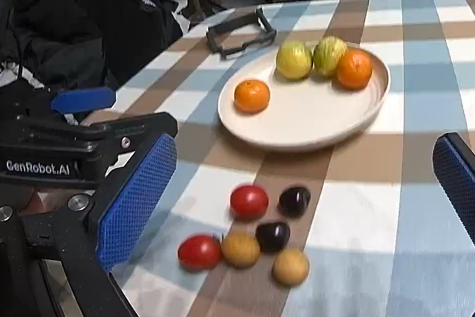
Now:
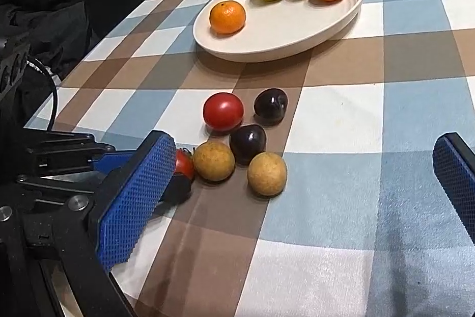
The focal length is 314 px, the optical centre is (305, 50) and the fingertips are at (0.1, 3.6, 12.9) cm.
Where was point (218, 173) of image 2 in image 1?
[244, 261]
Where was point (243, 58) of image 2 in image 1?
[267, 146]
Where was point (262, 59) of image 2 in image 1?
[287, 150]
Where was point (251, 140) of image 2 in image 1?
[276, 235]
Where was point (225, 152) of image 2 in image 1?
[253, 244]
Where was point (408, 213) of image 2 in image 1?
[413, 306]
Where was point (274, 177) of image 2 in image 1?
[299, 273]
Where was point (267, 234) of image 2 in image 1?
out of view
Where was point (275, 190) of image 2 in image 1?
[296, 280]
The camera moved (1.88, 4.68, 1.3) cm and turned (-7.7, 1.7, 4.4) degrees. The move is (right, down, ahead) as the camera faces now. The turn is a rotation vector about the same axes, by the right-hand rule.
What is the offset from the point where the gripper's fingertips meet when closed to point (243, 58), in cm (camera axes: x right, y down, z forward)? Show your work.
Same point in image 1: (267, 146)
Lens distortion: too large to triangulate
Depth: about 27.5 cm
Right of the camera = (x - centre x) * depth / focal length = (243 - 305) * 27.5 / 314 = -5.4 cm
Down from the camera = (y - centre y) * depth / focal length = (58 - 50) * 27.5 / 314 = 0.7 cm
From the fingertips = (right, down, depth) - fingertips = (-5.4, 0.7, 27.5) - (0.1, 3.6, 12.9) = (-5.5, -2.9, 14.6) cm
Would closing now pinch that exact spot? no
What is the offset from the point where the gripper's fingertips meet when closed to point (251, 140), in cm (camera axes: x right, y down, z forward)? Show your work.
Same point in image 1: (276, 235)
Lens distortion: too large to triangulate
Depth: about 19.5 cm
Right of the camera: about -3.5 cm
Down from the camera: about 5.8 cm
From the fingertips = (right, down, depth) - fingertips = (-3.5, 5.8, 19.5) - (0.1, 3.6, 12.9) = (-3.6, 2.2, 6.6) cm
Would closing now pinch that exact spot? no
